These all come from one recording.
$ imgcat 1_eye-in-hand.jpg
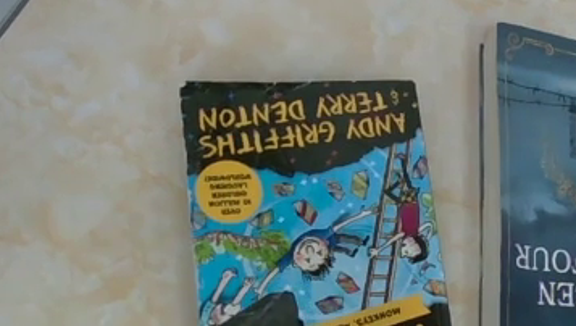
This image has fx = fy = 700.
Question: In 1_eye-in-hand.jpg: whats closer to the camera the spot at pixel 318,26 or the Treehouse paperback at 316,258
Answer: The Treehouse paperback at 316,258.

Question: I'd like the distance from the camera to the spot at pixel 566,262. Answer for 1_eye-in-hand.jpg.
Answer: 0.372 meters.

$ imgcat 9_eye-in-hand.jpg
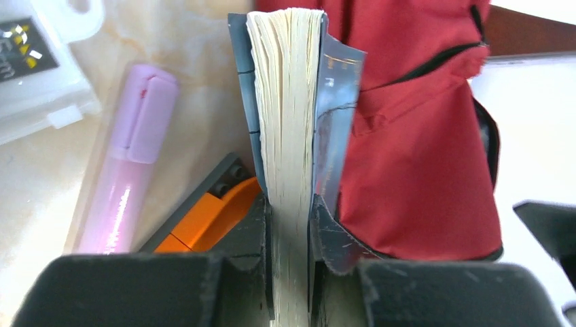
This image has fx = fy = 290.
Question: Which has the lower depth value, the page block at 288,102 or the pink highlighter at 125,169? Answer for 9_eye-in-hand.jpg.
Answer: The page block.

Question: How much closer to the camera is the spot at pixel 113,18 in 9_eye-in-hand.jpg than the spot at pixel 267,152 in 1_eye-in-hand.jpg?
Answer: 0.251 meters.

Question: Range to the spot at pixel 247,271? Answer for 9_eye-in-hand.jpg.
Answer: 0.067 meters.

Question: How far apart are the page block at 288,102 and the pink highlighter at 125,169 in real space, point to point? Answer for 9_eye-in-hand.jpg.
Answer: 0.093 meters.

